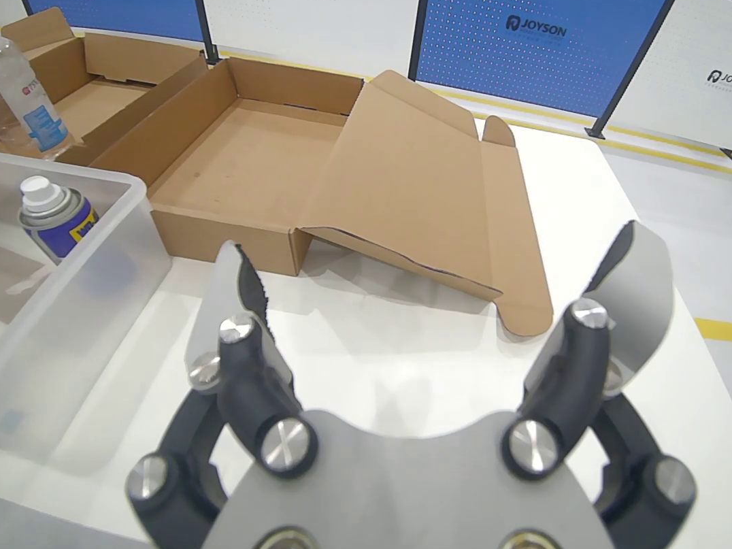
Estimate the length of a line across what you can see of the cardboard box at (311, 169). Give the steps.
Actual span ≈ 48.1 cm
Endpoints: (134, 128), (532, 220)
Apparent span = √((532 - 134)² + (220 - 128)²) = 408 px
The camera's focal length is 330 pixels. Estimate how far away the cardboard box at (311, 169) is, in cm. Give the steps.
Depth = focal length · actual span / apparent span = 330 · 48.1 / 408 = 38.9 cm
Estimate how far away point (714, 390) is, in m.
0.302
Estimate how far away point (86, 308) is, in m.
0.213
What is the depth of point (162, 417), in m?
0.224
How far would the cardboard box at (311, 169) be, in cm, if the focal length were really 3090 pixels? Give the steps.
Depth = focal length · actual span / apparent span = 3090 · 48.1 / 408 = 364.3 cm
